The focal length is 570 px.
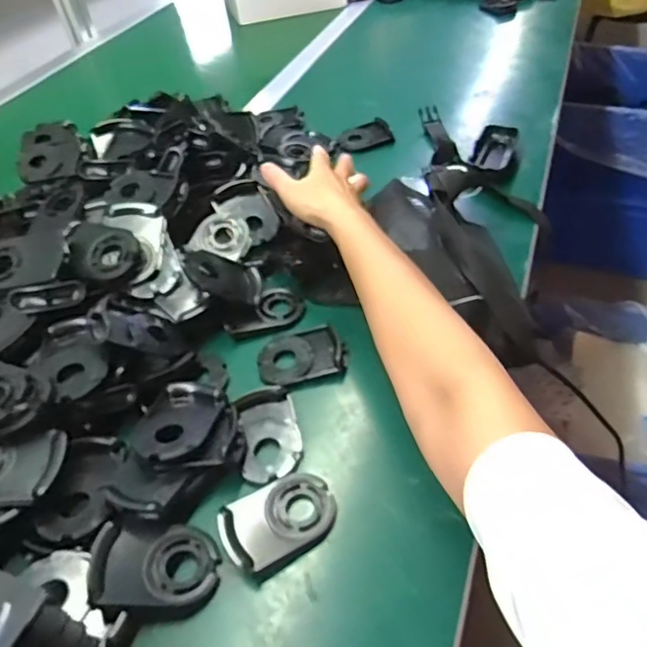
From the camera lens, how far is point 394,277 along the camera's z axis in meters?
0.421

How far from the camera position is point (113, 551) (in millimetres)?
438

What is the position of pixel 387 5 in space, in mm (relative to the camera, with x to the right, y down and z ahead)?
(142, -709, 1193)

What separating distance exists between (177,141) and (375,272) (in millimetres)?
372

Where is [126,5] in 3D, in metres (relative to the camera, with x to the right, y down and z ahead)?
(-0.724, -1.177, 2.085)

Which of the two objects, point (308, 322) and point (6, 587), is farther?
point (308, 322)

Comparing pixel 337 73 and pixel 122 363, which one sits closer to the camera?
pixel 122 363

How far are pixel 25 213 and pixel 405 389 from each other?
1.619ft

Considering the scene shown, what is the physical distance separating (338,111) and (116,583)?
38.69 inches

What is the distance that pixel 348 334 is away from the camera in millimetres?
578

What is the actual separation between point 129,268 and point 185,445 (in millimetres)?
191

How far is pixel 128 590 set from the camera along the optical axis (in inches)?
16.82

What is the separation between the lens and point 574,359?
125.6 cm

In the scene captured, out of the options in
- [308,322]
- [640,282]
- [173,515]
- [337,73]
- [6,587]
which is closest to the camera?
[6,587]

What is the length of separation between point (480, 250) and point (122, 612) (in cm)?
40.6

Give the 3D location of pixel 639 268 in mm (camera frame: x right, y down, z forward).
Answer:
(985, -168, 1671)

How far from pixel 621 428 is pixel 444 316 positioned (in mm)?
991

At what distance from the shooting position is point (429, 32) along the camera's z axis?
1.183 m

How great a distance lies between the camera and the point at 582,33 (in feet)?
6.383

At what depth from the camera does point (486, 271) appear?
1.744 feet

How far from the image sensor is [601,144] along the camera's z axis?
4.537ft

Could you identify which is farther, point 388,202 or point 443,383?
point 388,202

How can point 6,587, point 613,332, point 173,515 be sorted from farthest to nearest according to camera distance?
1. point 613,332
2. point 173,515
3. point 6,587
